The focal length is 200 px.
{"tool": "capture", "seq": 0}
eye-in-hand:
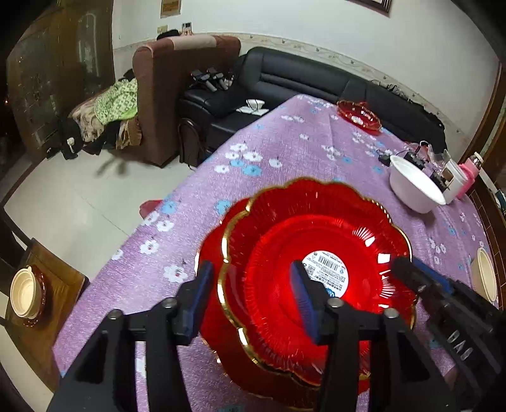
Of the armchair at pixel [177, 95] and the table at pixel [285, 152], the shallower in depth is the table.
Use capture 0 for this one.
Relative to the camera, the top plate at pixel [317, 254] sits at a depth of 153 millimeters.
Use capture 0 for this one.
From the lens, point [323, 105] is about 542 millimeters away.
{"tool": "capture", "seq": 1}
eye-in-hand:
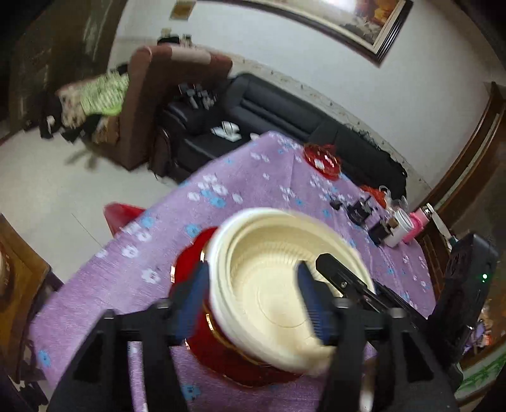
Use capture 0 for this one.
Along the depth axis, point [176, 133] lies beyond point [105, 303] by 1115 millimeters.
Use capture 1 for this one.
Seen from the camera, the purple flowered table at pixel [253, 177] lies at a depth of 426 millimeters.
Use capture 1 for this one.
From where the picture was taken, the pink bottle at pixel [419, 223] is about 545 millimeters away.
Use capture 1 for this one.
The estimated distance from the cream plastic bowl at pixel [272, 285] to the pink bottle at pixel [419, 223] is 726 millimeters.
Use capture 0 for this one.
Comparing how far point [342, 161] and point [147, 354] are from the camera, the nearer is point [147, 354].
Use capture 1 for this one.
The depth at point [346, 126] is 1417 millimeters.
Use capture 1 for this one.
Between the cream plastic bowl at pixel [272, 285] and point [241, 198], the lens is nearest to the cream plastic bowl at pixel [272, 285].
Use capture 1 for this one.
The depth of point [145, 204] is 1163 millimeters.
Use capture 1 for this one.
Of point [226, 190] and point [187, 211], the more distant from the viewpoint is point [226, 190].
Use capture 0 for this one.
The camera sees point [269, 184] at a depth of 260 millimeters.
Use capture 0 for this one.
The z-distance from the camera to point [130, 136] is 1125 millimeters.
